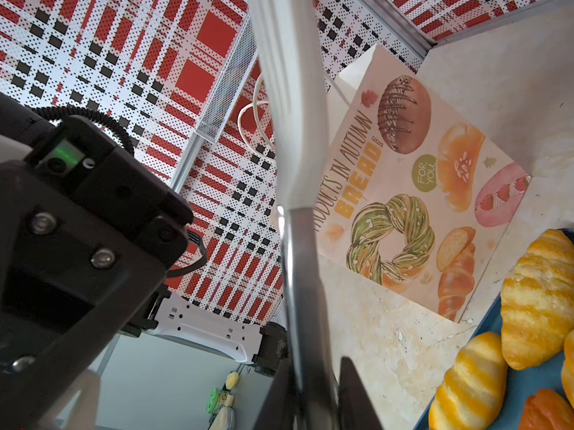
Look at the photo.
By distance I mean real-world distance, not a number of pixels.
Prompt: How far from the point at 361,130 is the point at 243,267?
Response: Approximately 67.8 centimeters.

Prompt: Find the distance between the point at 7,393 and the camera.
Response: Approximately 6.7 centimeters.

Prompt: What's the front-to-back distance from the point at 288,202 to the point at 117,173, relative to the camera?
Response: Approximately 5.2 centimeters.

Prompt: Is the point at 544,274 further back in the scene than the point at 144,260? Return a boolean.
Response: True

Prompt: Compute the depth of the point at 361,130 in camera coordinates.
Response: Approximately 28.3 centimeters.

